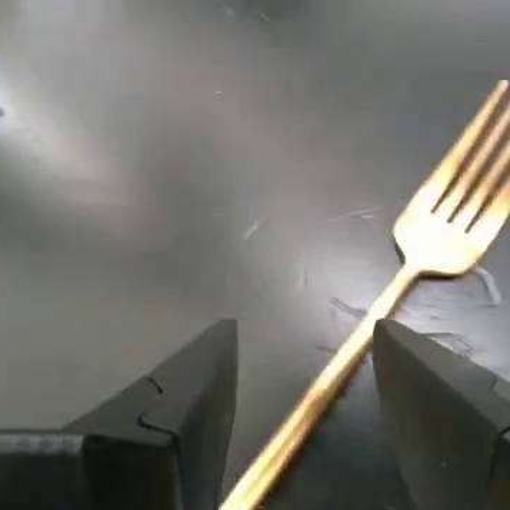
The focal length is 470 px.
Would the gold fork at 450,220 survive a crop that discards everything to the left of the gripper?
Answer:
Yes.
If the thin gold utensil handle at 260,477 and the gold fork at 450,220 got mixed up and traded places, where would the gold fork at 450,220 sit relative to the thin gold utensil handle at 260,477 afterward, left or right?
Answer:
Left.
